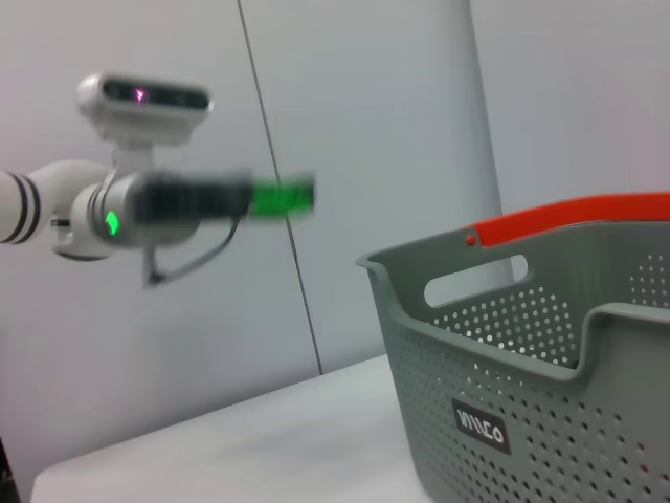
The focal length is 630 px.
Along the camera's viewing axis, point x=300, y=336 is 89.3 cm out.
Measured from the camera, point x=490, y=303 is 59.3 cm away.
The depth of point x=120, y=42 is 76.8 cm.
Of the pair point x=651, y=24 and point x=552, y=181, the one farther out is point x=552, y=181.
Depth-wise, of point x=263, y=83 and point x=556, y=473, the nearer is point x=556, y=473.
